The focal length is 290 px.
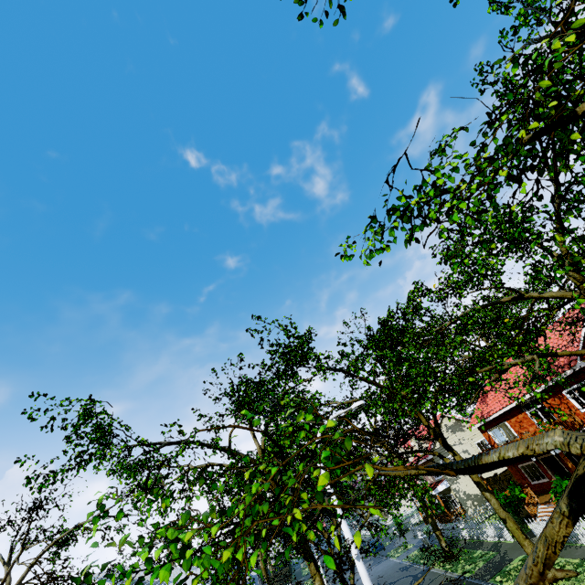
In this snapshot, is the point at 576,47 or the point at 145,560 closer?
the point at 145,560

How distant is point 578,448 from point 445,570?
28.4 m

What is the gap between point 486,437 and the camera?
26.8 metres

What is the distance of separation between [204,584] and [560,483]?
20555 mm

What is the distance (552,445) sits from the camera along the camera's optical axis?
206 cm

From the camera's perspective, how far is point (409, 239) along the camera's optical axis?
153 inches

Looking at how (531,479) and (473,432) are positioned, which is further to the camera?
(473,432)

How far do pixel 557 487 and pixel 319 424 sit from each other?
22.8 meters

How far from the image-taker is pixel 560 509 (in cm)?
186

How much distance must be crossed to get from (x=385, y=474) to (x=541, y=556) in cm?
134

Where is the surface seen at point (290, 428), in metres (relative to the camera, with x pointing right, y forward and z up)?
(-0.03, 4.09, -1.90)

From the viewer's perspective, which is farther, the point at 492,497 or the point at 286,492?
the point at 492,497

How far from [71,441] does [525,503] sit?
30.8 m

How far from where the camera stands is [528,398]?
847 inches

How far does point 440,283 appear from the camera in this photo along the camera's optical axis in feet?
41.9

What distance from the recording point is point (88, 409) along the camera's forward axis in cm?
1147

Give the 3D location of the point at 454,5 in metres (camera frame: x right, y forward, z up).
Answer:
(4.38, 7.89, 7.73)

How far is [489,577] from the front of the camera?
16891mm

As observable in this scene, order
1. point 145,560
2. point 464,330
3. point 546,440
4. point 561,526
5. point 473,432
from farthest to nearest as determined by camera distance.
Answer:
point 473,432 > point 464,330 > point 145,560 > point 546,440 > point 561,526

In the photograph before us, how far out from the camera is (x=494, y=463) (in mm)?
2316

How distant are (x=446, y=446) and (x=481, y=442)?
26.1 meters

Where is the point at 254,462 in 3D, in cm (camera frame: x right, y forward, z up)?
(-215, 1656, -960)

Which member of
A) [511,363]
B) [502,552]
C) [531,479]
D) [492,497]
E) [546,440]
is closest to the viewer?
[546,440]
